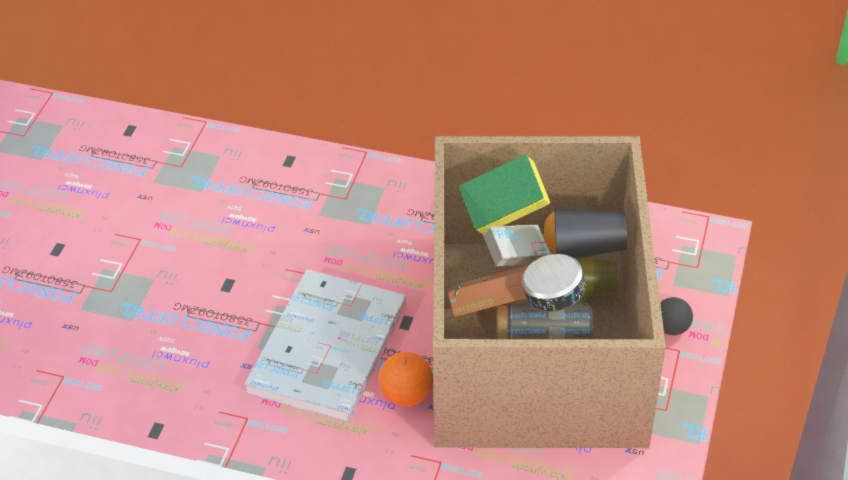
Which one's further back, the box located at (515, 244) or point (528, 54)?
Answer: point (528, 54)
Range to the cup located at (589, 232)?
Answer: approx. 7.2 feet
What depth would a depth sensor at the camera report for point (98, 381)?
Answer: approx. 7.4 feet
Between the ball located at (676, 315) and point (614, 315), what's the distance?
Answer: approx. 0.3 feet
